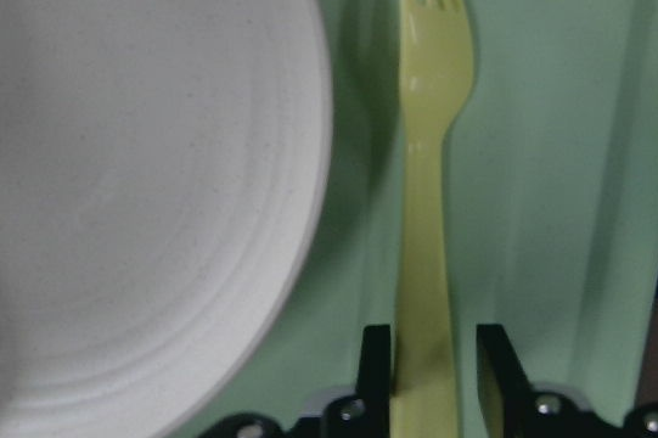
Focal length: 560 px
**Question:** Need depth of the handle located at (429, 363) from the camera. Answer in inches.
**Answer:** 6.4 inches

